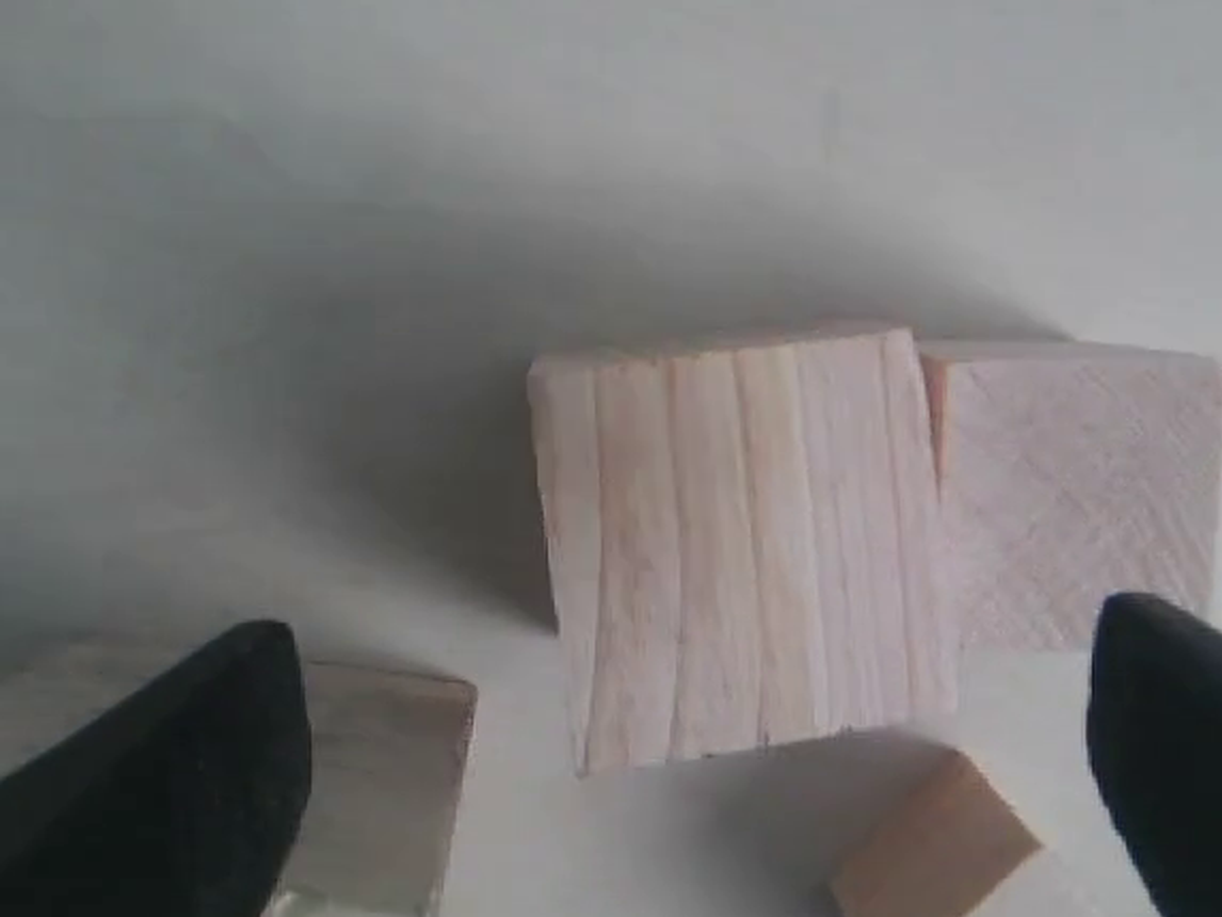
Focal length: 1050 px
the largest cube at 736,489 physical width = 2.3 in
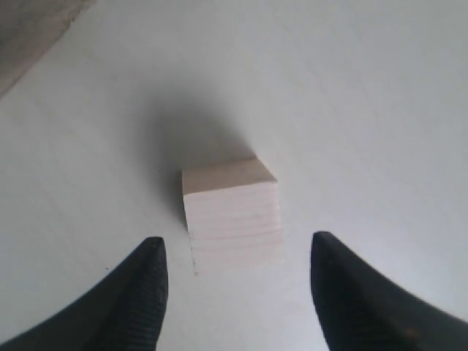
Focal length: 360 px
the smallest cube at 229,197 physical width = 1.5 in
